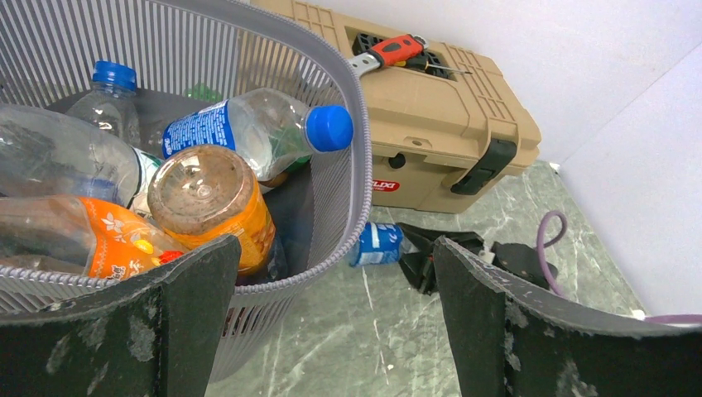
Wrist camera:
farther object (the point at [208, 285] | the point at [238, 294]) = point at [238, 294]
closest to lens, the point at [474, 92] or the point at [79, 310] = point at [79, 310]
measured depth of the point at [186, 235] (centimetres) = 19.9
